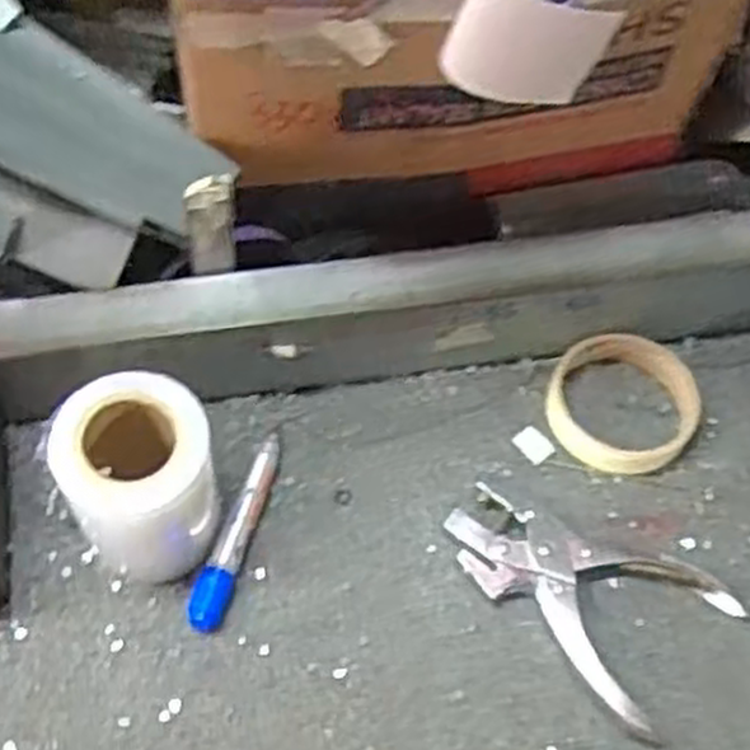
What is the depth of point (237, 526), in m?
0.578
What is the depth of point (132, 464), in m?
0.511
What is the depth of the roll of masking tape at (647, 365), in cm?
61.7
